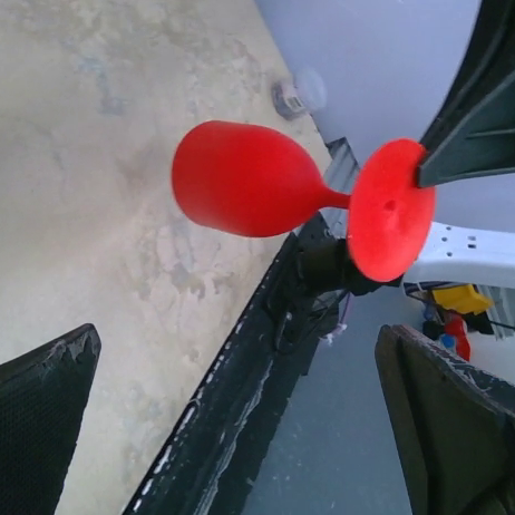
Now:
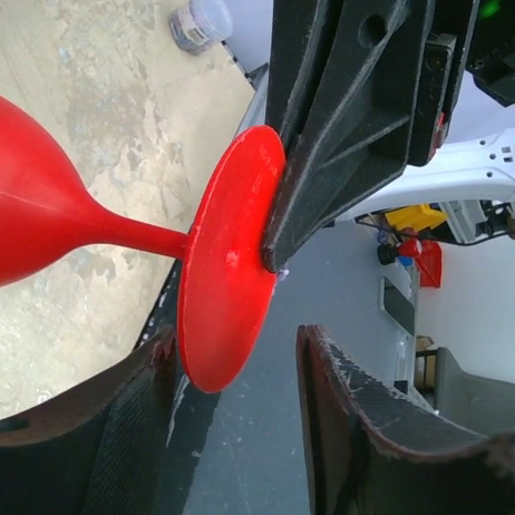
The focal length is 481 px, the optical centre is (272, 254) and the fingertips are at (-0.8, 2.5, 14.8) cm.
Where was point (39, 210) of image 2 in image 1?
[290, 183]
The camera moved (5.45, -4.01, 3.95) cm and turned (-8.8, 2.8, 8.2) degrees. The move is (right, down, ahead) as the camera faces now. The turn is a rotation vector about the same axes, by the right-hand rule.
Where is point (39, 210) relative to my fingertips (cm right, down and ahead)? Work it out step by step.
Match in image 1: (290, 183)
Lens distortion: small
Without the rotation = (290, 183) rotated by (8.8, -2.8, -8.2) degrees = (251, 105)
Parallax in x = 251 − 39 = 212 px
Pixels from centre = 251 − 272 = -21 px
Depth = (focal length × move right − pixels from centre × move ahead) ÷ parallax = (481 × 5.45 − (-21) × 3.95) ÷ 212 = (2621.45 − (-82.95)) ÷ 212 = 2704.4 ÷ 212 = 12.8 cm
Right of the camera = (x − centre x) × depth ÷ focal length = (39 − 272) × 12.8 ÷ 481 = -6.2 cm
Down from the camera = (y − centre y) × depth ÷ focal length = (210 − 254) × 12.8 ÷ 481 = -1.2 cm
Offset = (right, down, depth) − fingertips = (-6.2, -1.2, 12.8) − (-0.8, 2.5, 14.8) = (-5.4, -3.7, -2.0) cm
Between the fingers? no
